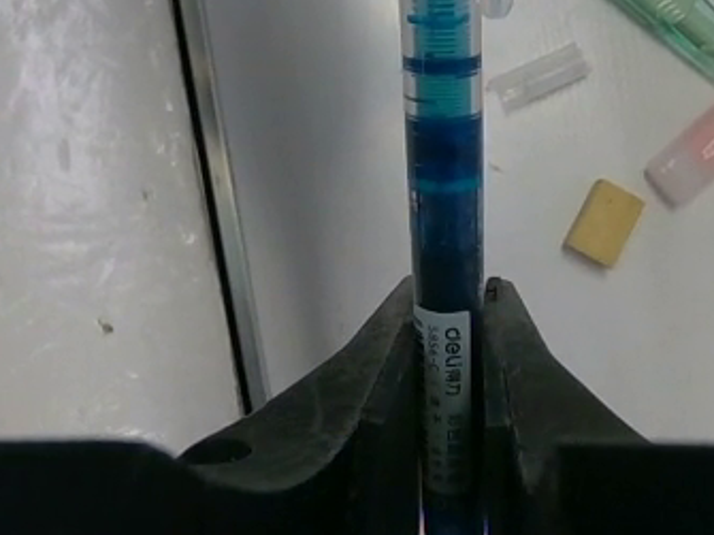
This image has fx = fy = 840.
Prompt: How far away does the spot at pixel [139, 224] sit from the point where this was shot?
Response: Its depth is about 0.349 m.

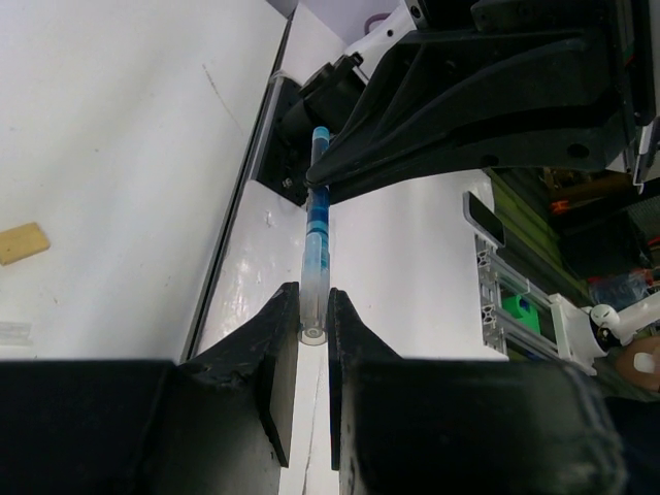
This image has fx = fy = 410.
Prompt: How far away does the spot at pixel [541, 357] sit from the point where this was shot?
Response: Its depth is about 0.849 m.

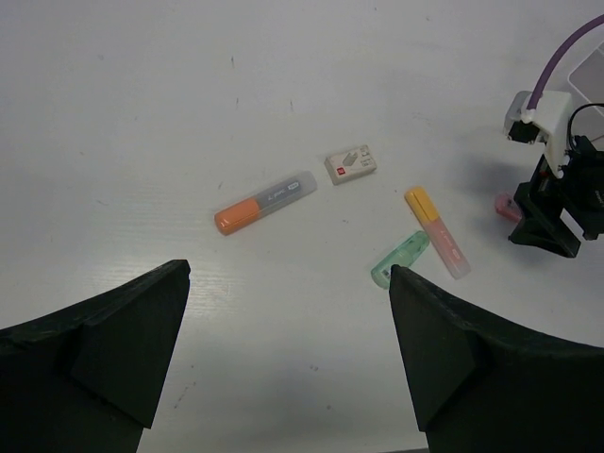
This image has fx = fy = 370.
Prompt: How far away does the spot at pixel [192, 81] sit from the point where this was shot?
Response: Its depth is about 0.419 m.

